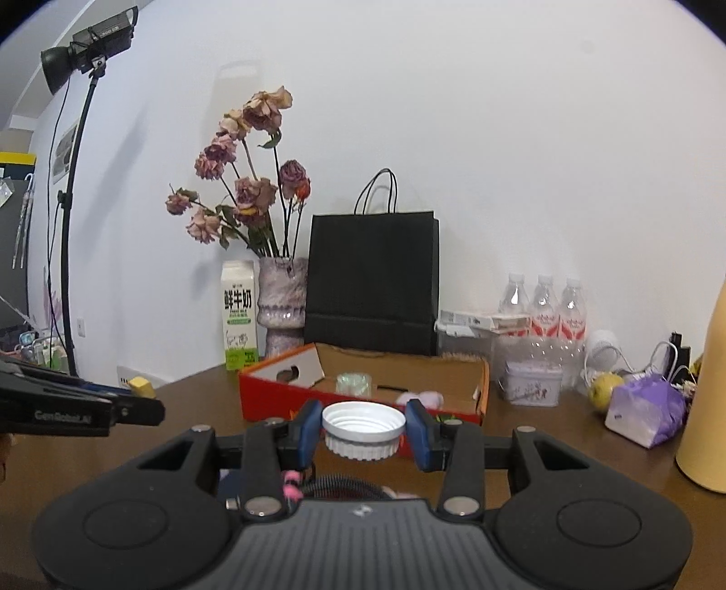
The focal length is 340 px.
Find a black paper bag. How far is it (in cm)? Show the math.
Position in the image: (374, 267)
Opposite edges: (369, 349), (377, 214)
Apparent size = sqrt((377 - 369)^2 + (349 - 214)^2) = 135 px
True size: about 25.4 cm
Distance from the camera = focal length * true size / apparent size = 340 * 25.4 / 135 = 64.0 cm
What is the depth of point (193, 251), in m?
0.896
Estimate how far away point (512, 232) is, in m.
0.623
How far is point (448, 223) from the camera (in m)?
0.665
